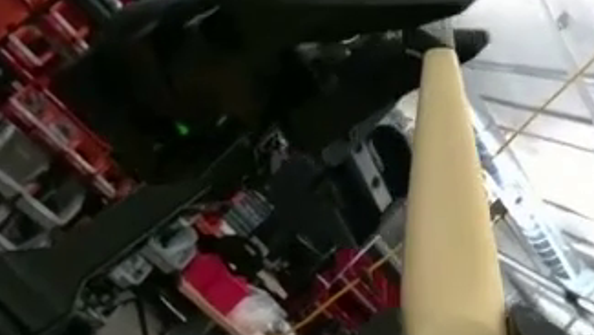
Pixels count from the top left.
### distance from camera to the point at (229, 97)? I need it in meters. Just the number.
0.25

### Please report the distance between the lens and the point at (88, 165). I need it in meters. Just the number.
2.02

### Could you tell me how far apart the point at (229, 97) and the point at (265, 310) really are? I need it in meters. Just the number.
2.18

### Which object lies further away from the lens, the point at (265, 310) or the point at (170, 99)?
point at (265, 310)

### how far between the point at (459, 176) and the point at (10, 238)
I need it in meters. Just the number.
2.06

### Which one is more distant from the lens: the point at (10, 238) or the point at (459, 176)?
point at (10, 238)

